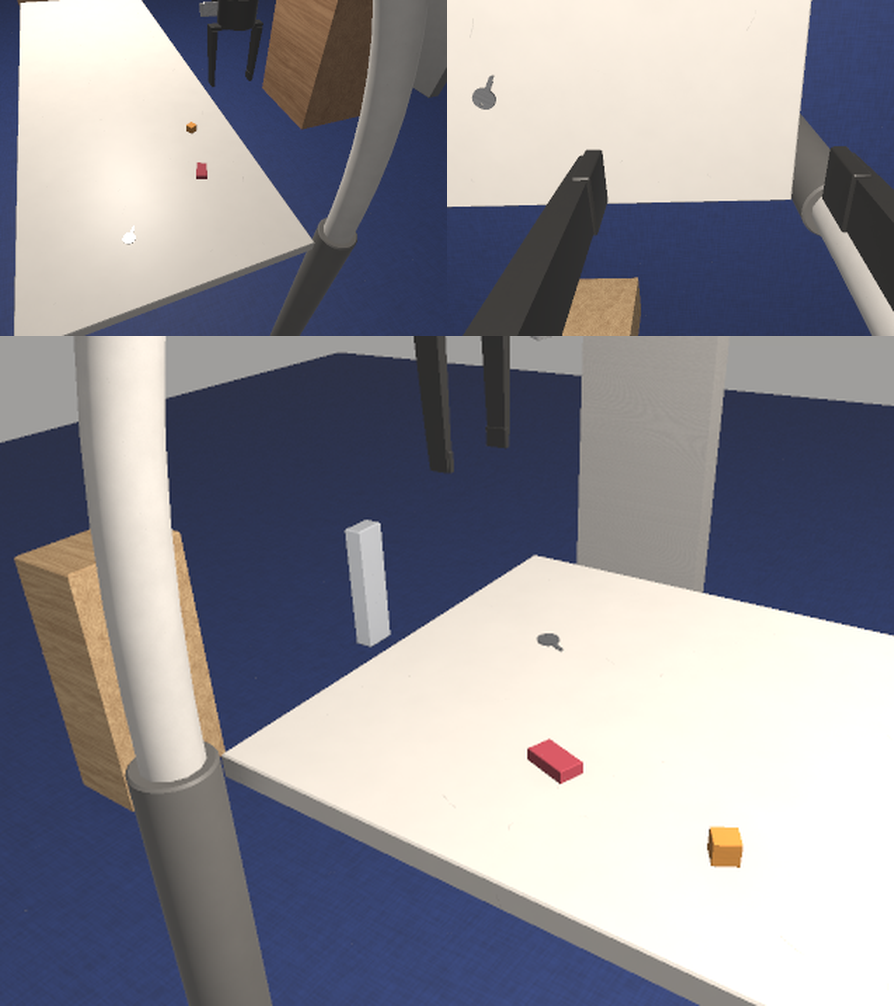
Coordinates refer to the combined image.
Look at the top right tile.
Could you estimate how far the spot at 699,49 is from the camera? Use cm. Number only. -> 39
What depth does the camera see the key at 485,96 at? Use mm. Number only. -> 423
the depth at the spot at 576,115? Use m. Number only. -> 0.44
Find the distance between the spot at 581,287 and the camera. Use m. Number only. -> 1.53
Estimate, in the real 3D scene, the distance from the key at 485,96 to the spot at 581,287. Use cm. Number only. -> 124
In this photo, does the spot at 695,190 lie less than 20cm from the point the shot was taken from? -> no
